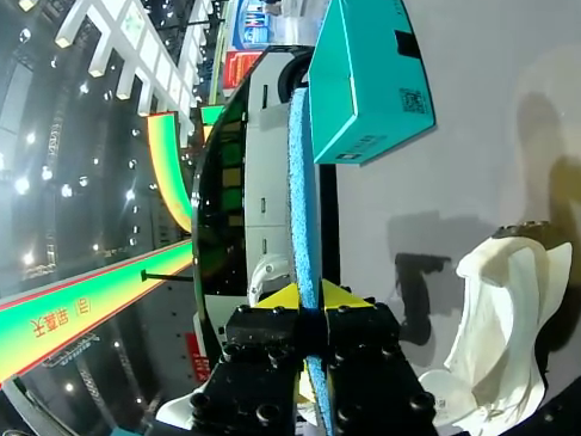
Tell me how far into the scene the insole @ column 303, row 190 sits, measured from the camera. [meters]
0.100 m
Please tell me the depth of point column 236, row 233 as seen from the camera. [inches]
106.1 in
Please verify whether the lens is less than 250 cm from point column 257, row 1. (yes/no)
No
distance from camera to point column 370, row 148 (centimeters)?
50.4 cm
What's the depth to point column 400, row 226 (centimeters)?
49.1 cm
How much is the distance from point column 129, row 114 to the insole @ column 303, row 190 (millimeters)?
7039 mm
